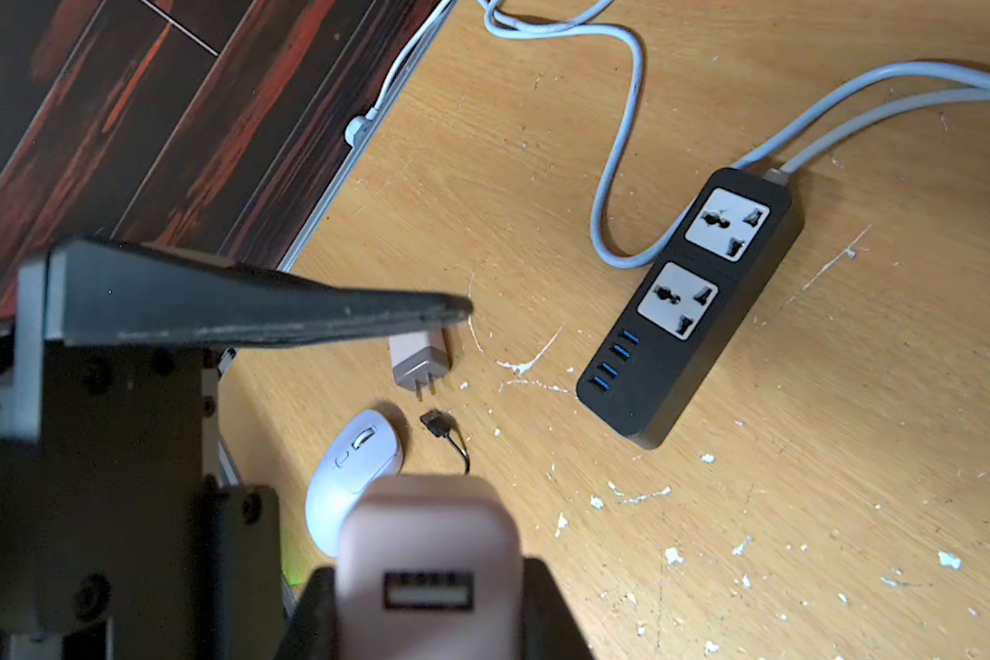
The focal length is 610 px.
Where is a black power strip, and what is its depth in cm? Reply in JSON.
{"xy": [708, 276], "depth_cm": 34.4}
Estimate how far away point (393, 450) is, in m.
0.46
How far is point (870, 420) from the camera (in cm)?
29.8
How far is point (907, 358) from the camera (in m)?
0.30
